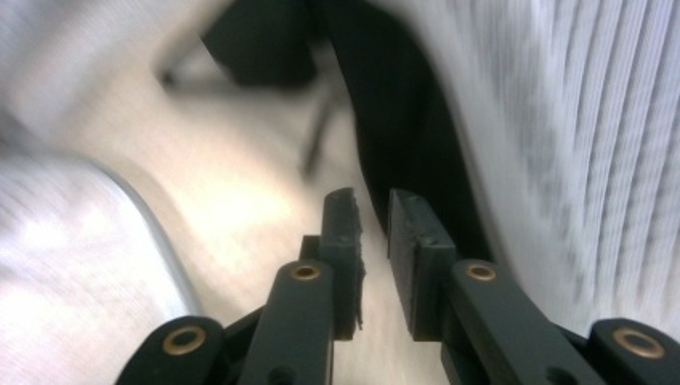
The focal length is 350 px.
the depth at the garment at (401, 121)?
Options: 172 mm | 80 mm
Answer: 172 mm
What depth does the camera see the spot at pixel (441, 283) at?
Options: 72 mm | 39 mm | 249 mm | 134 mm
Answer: 72 mm
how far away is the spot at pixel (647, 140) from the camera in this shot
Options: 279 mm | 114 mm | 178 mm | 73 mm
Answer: 178 mm
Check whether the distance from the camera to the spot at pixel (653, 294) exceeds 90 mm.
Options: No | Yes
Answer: Yes
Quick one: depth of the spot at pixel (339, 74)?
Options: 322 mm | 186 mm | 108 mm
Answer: 186 mm
